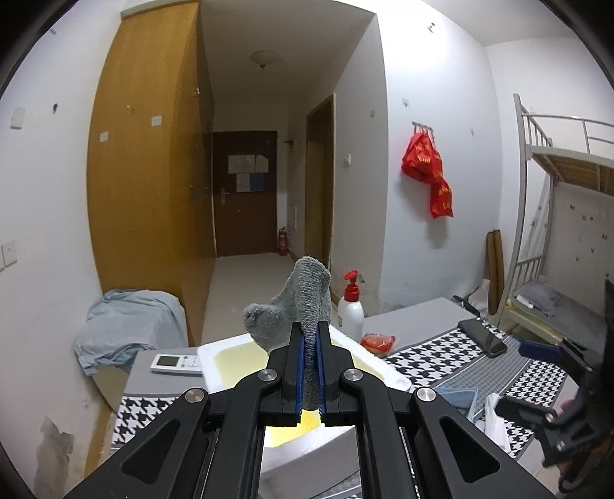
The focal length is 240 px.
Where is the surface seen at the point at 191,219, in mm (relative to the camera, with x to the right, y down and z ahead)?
(-957, -392, 1738)

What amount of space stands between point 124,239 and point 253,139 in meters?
2.96

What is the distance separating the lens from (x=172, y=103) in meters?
0.91

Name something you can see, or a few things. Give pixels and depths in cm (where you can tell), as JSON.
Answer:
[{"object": "open white foam box", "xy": [211, 355], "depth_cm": 24.2}, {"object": "bunk bed", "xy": [575, 167]}, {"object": "grey knitted sock", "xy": [303, 307], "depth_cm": 11.4}, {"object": "remote", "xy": [176, 363], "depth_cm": 40.3}]

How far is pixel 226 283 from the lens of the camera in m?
2.73

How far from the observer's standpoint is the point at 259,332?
146 millimetres

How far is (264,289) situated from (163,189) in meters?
1.73

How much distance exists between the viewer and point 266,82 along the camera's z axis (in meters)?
2.40

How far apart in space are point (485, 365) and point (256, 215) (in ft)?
12.25

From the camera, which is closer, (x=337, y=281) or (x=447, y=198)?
(x=447, y=198)

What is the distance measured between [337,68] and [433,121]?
108.0 cm

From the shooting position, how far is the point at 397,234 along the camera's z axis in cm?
148.0

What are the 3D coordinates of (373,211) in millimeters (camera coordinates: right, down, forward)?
(442, -382, 1545)

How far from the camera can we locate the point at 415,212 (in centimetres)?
147.4

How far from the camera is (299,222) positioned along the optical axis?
3196 millimetres

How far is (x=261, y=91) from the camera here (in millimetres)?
2704

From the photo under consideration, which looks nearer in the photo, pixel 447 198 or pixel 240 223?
pixel 447 198

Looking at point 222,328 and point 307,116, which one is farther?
point 307,116
